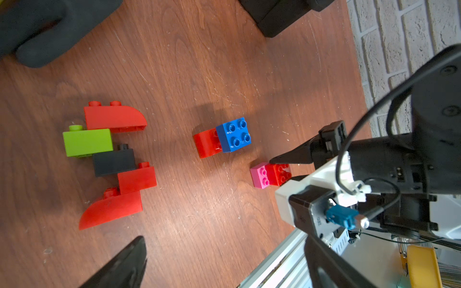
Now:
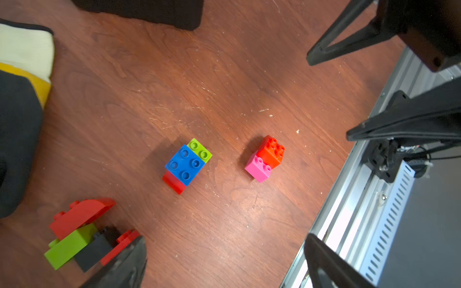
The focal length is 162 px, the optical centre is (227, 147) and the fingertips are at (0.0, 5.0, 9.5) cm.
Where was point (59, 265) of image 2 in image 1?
[75, 154]
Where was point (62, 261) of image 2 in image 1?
[80, 152]
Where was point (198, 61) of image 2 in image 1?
[259, 61]
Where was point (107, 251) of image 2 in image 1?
[127, 169]
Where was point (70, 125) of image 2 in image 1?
[136, 30]
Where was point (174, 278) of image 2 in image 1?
[162, 232]
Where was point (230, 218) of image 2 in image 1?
[229, 203]
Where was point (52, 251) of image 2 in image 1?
[72, 135]
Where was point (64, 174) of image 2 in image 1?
[107, 68]
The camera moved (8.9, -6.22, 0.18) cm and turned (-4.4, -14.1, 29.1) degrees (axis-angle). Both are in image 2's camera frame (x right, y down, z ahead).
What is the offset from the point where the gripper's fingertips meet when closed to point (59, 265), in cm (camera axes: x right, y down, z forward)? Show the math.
Same point in image 1: (75, 154)
Lens distortion: small
Corrected for the turn = (75, 154) rotated by (4.4, 14.1, -29.1) degrees = (152, 194)
Disparity in x = 152 - 59 = 93 px
Pixels from centre = 152 - 227 = -75 px
Depth = (focal length · move right - pixels from centre · move ahead) / disparity = (162 · 8.9 - (-75) · 0.18) / 93 = (1441.8 - (-13.5)) / 93 = 1455.3 / 93 = 15.6 cm
Right of the camera ≈ -16.3 cm
Down from the camera ≈ 10.7 cm
From the fingertips = (right, down, depth) - fingertips = (-16.3, 10.7, 15.6) - (0.0, 5.0, 9.5) = (-16.3, 5.7, 6.1) cm
Between the fingers? no
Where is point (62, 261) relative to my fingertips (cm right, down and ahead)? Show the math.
Same point in image 1: (80, 152)
Lens distortion: small
Corrected for the turn = (80, 152) rotated by (4.4, 14.1, -29.1) degrees = (154, 191)
Disparity in x = 154 - 62 = 92 px
Pixels from centre = 154 - 227 = -73 px
Depth = (focal length · move right - pixels from centre · move ahead) / disparity = (162 · 8.9 - (-73) · 0.18) / 92 = (1441.8 - (-13.14)) / 92 = 1454.94 / 92 = 15.8 cm
Right of the camera ≈ -16.2 cm
Down from the camera ≈ 10.4 cm
From the fingertips = (right, down, depth) - fingertips = (-16.2, 10.4, 15.8) - (0.0, 5.0, 9.5) = (-16.2, 5.4, 6.3) cm
Between the fingers? no
